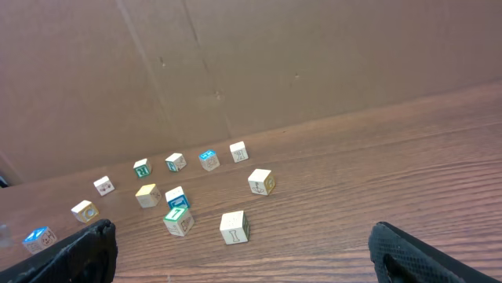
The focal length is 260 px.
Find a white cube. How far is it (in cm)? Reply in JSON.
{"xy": [234, 225], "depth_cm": 32.8}
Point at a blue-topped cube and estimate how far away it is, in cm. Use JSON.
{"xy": [41, 239], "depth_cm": 44.0}
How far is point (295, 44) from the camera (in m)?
0.55
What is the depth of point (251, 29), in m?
0.54
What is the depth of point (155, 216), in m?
0.45
